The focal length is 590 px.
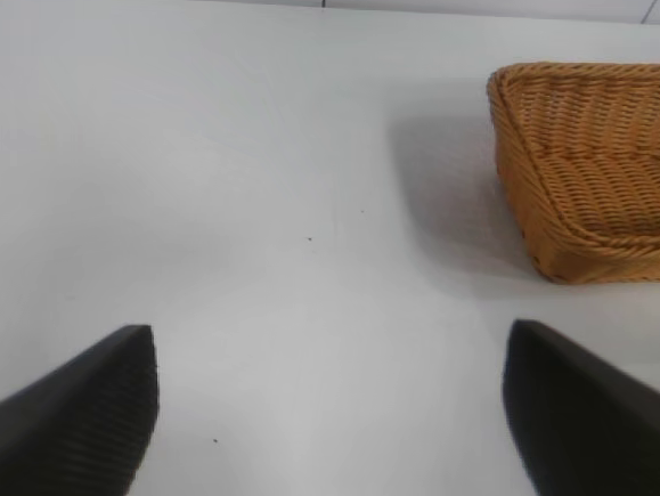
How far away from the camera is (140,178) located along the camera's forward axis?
48.5 cm

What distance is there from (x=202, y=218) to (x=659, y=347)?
34.8 cm

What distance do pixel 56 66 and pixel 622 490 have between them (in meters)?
0.606

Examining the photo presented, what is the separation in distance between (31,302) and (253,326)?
15.0 cm

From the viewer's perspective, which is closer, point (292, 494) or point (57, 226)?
point (292, 494)

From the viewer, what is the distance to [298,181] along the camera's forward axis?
49.8 cm

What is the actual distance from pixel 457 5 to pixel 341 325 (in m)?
0.466

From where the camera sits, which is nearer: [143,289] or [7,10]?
[143,289]

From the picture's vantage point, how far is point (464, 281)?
0.443 m

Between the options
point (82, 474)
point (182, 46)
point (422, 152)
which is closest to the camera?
point (82, 474)

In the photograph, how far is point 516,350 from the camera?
0.384ft

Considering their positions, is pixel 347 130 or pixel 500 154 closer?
pixel 500 154

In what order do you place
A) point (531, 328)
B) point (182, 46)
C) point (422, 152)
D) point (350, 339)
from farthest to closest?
point (182, 46)
point (422, 152)
point (350, 339)
point (531, 328)

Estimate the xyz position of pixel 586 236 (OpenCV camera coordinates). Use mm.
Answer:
(159, -7, 365)

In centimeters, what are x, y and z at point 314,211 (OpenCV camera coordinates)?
(-1.3, -3.0, 47.7)

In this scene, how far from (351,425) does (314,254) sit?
137 millimetres

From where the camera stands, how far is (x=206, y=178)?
49.1cm

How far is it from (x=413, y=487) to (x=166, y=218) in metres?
0.265

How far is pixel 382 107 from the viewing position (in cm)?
57.0

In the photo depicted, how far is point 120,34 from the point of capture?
1.991 ft

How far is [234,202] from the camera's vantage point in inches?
18.77

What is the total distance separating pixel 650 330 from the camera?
0.424 m

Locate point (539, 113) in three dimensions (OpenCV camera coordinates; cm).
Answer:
(17.9, -11.5, 50.2)
